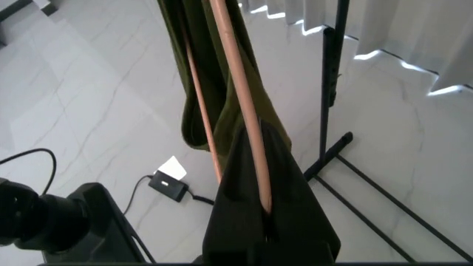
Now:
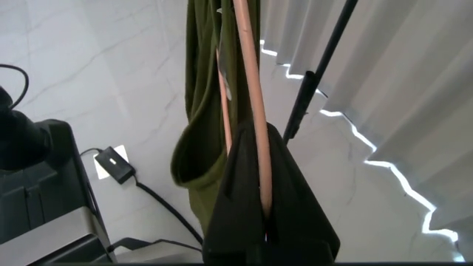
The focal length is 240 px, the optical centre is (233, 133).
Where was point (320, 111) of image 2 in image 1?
[354, 57]
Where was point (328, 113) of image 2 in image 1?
[364, 56]
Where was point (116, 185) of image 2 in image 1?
[175, 205]
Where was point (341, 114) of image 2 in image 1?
[379, 52]
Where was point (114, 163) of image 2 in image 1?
[167, 184]
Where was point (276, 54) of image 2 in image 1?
[284, 15]
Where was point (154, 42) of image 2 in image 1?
[162, 54]
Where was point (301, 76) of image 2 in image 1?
[320, 28]
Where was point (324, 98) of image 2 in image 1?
[354, 42]
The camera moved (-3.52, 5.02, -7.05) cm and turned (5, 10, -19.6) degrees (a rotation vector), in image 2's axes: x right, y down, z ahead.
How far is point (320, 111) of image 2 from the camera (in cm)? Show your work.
Match in image 1: (354, 57)
Lens distortion: small
Corrected for the turn = (354, 57) rotated by (-5, -10, 19.6) degrees = (318, 118)
Shift in y = 118 - 111 = 7 px, too small to triangulate
Estimated depth ~ 157.5 cm
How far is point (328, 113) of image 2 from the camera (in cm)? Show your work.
Match in image 1: (364, 56)
Lens distortion: small
Corrected for the turn = (364, 56) rotated by (-5, -10, 19.6) degrees = (326, 120)
Shift in y = 120 - 113 = 7 px, too small to triangulate
Estimated depth ~ 156.2 cm
